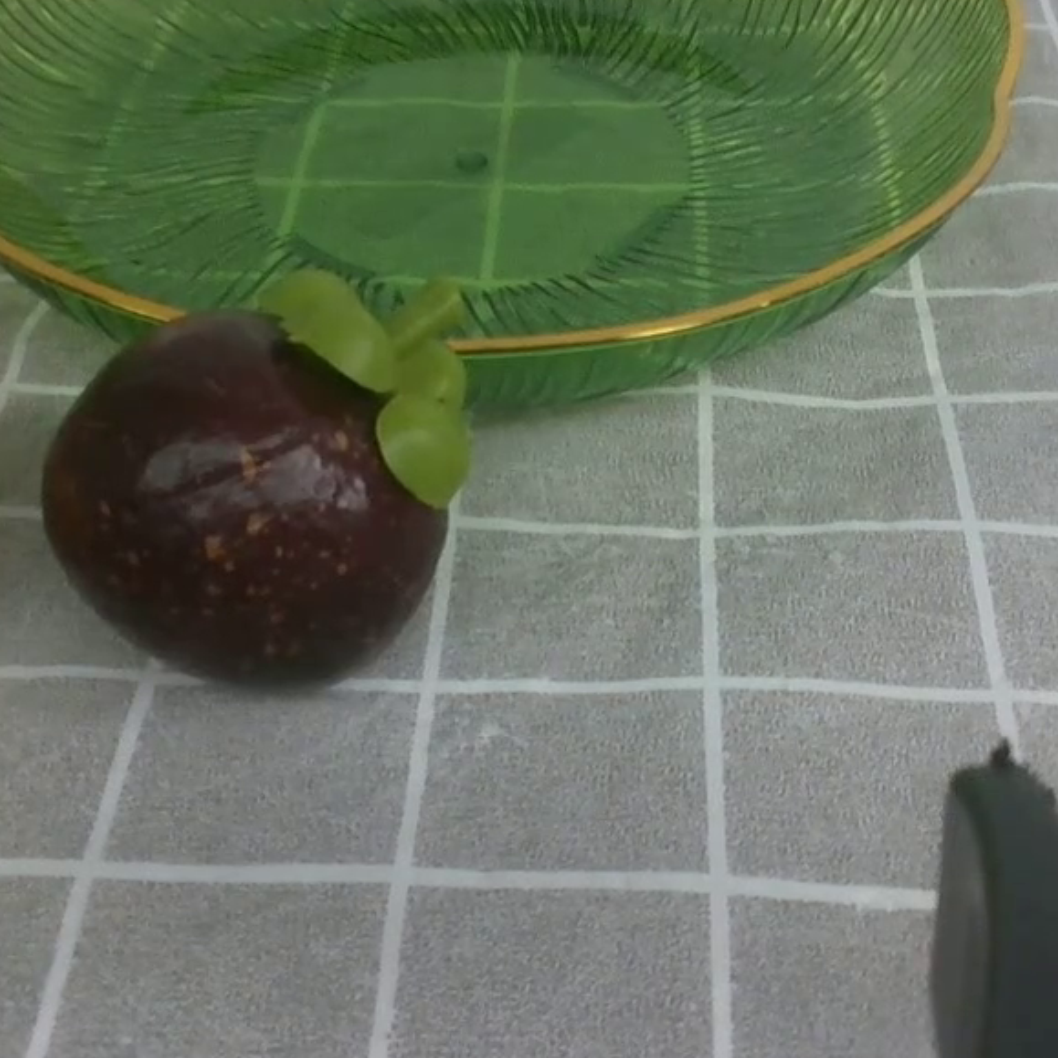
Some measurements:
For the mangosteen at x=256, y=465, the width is 7 cm.
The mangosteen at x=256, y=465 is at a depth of 25 cm.
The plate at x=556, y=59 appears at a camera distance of 45 cm.
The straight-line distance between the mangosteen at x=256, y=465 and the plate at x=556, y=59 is 23 cm.
